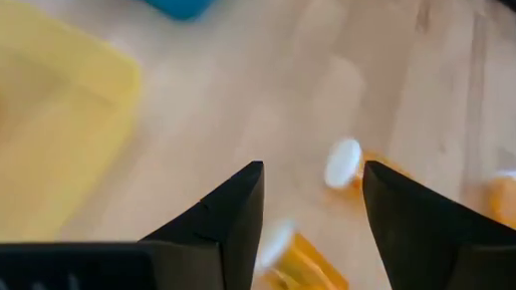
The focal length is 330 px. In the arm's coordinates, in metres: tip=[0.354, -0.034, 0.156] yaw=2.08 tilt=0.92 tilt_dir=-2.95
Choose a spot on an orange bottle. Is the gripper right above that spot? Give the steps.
Orange bottle: pixel (305, 265)
Going straight down, the gripper lands at: (213, 247)
Error right in the image ≈ 0.071 m
Error up in the image ≈ -0.011 m
Image right, in the arm's axes = (cos(yaw), sin(yaw)) = (cos(2.08), sin(2.08)) = (-0.487, 0.873)
Image up, in the arm's axes = (-sin(yaw), cos(yaw)) = (-0.873, -0.487)
Move = error right * image right + error up * image up = 0.071 * (-0.487, 0.873) + (-0.011) * (-0.873, -0.487) = (-0.025, 0.067) m
Goal = tip + move = (0.354, -0.034) + (-0.025, 0.067) = (0.329, 0.033) m
Length of the move = sqrt((-0.025)^2 + 0.067^2) = 0.072 m
Lined up (within 0.02 m)? 0.072 >= 0.02, so no
